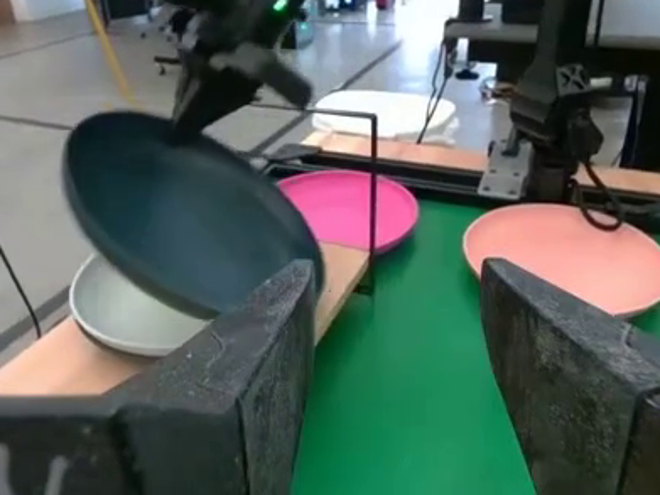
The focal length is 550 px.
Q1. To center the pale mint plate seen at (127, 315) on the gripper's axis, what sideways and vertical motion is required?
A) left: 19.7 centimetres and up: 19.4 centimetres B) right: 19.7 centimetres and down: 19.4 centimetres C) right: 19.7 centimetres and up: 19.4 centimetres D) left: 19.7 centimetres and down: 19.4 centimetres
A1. D

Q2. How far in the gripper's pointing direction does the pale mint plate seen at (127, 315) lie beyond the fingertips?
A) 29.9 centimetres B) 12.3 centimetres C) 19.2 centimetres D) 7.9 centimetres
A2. A

